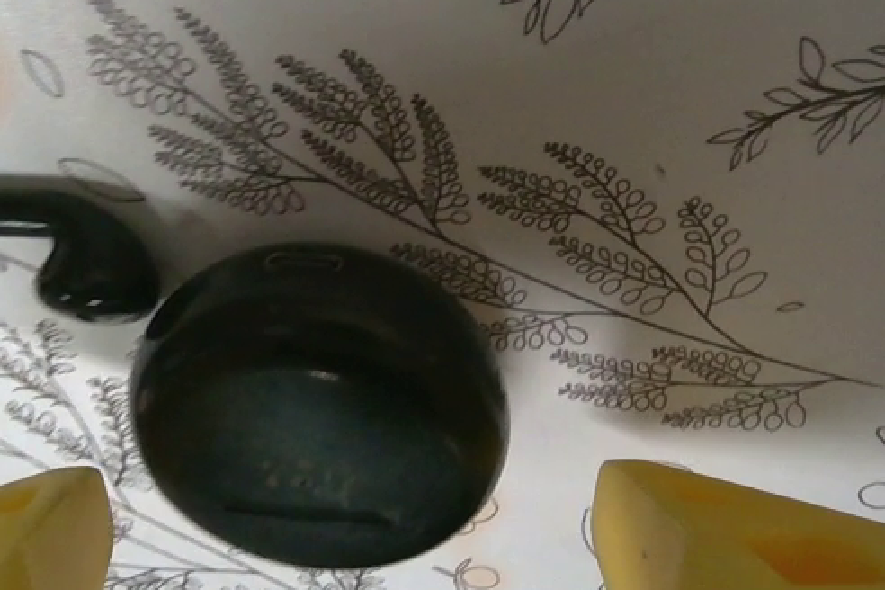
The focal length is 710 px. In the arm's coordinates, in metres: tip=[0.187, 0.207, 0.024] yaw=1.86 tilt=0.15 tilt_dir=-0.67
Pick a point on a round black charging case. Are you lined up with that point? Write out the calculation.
Round black charging case: pixel (321, 400)
Spot straight below the gripper: (352, 495)
Error right in the image ≈ -0.003 m
Error up in the image ≈ 0.021 m
Image right, in the arm's axes = (cos(yaw), sin(yaw)) = (cos(1.86), sin(1.86)) = (-0.285, 0.958)
Image up, in the arm's axes = (-sin(yaw), cos(yaw)) = (-0.958, -0.285)
Move = error right · image right + error up · image up = -0.003 · (-0.285, 0.958) + 0.021 · (-0.958, -0.285) = (-0.019, -0.009) m
Goal = tip + move = (0.187, 0.207) + (-0.019, -0.009) = (0.168, 0.198) m
Distance to move = √((-0.019)² + (-0.009)²) = 0.021 m
Lined up (within 0.02 m)? 0.021 ≥ 0.02, so no
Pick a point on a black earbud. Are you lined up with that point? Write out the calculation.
Black earbud: pixel (101, 258)
Spot straight below the gripper: (352, 495)
Error right in the image ≈ -0.033 m
Error up in the image ≈ 0.030 m
Image right, in the arm's axes = (cos(yaw), sin(yaw)) = (cos(1.86), sin(1.86)) = (-0.285, 0.958)
Image up, in the arm's axes = (-sin(yaw), cos(yaw)) = (-0.958, -0.285)
Move = error right · image right + error up · image up = -0.033 · (-0.285, 0.958) + 0.030 · (-0.958, -0.285) = (-0.019, -0.040) m
Goal = tip + move = (0.187, 0.207) + (-0.019, -0.040) = (0.168, 0.167) m
Distance to move = √((-0.019)² + (-0.040)²) = 0.044 m
Lined up (within 0.02 m)? 0.044 ≥ 0.02, so no
